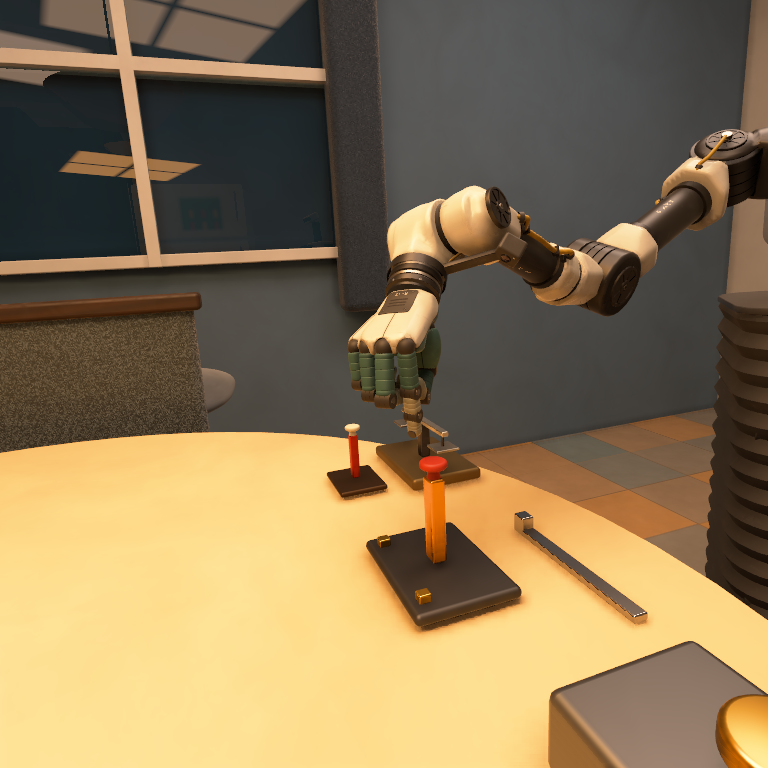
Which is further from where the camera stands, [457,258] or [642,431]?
[642,431]

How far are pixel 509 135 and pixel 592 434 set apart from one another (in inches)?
68.71

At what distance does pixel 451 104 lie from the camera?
254.9 centimetres

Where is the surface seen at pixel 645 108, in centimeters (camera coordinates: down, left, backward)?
(-152.7, -144.9, -292.1)

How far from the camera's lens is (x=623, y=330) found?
3164 mm

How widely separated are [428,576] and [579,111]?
2.96 m

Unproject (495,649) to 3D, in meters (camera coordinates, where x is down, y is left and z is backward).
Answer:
(0.221, -0.093, -0.438)

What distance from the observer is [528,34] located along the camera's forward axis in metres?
2.61

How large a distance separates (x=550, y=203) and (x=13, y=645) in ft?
9.58

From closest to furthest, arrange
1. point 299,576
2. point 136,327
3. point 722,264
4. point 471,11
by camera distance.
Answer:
point 299,576, point 136,327, point 471,11, point 722,264

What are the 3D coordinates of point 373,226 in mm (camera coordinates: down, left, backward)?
(-712, 47, -2382)

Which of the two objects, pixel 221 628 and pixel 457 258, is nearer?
pixel 221 628

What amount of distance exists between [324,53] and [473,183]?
913 millimetres

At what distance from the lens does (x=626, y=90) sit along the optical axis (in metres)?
2.86

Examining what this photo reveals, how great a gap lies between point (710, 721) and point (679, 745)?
2.8cm

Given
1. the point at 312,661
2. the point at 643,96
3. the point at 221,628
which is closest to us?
the point at 312,661

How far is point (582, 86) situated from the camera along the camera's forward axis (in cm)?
276.6

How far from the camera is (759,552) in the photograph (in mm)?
857

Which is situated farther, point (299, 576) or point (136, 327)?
point (136, 327)

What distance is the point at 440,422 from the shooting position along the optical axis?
286.2 centimetres

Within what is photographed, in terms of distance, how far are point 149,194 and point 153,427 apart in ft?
4.26

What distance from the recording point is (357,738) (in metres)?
0.36

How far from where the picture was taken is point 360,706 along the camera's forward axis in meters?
0.39
